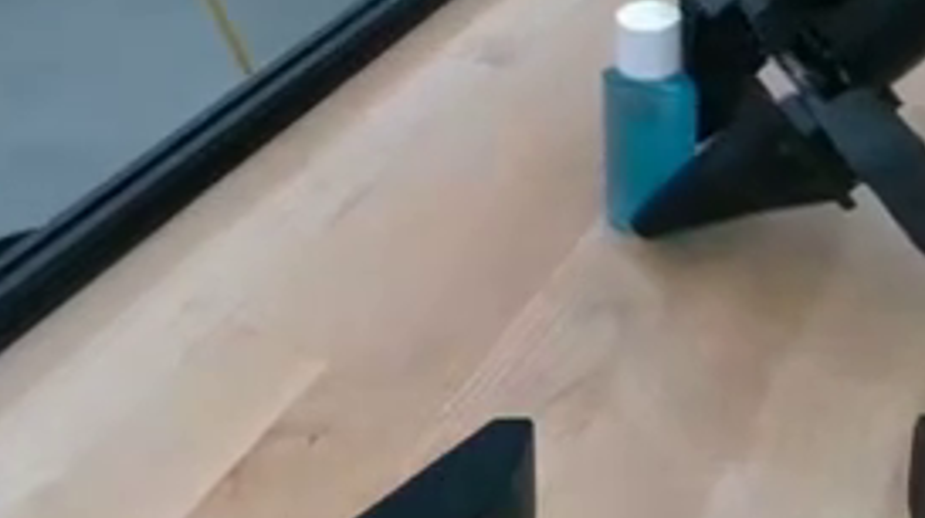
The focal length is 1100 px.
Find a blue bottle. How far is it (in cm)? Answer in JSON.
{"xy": [648, 86], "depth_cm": 37.4}
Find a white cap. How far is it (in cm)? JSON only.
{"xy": [648, 18], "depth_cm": 37.2}
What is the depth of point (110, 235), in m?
0.42
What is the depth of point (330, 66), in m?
0.52
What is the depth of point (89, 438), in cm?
35.7
